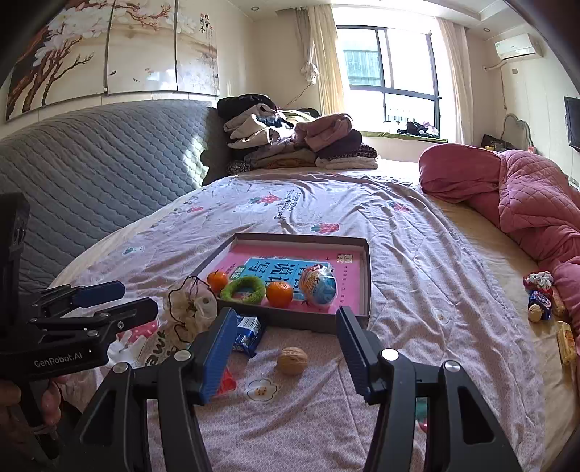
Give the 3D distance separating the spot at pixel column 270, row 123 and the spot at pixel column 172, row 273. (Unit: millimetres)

roughly 1325 mm

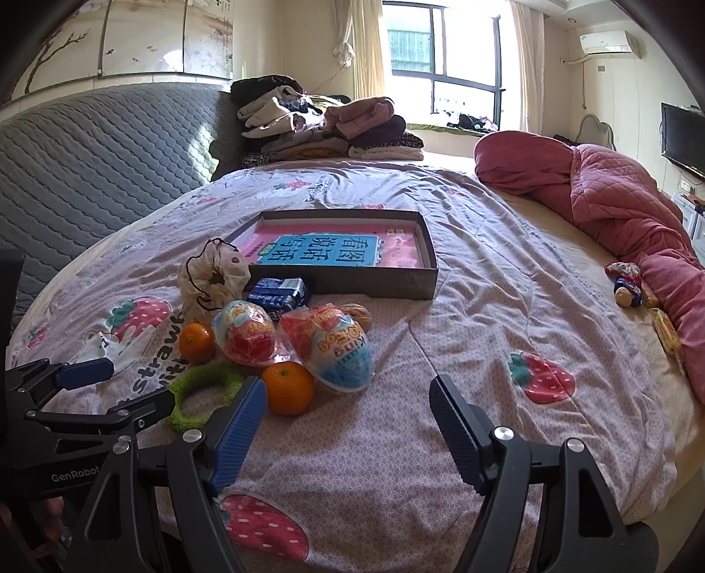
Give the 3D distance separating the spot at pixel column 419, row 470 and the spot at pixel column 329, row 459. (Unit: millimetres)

roughly 57 mm

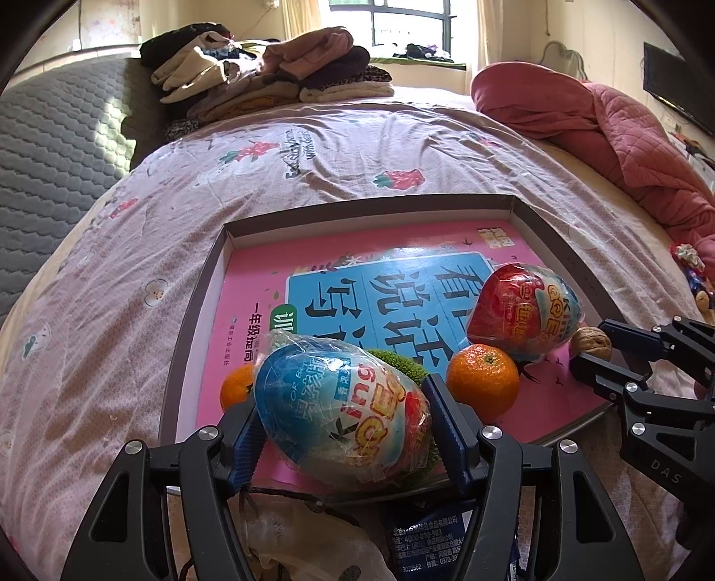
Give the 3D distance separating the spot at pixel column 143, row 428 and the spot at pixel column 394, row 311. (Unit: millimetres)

roughly 193 mm

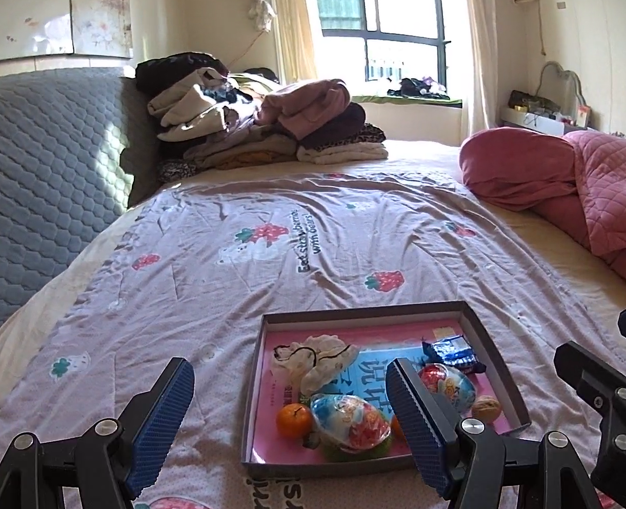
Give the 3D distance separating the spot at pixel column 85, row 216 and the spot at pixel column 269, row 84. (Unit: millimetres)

roughly 1413 mm

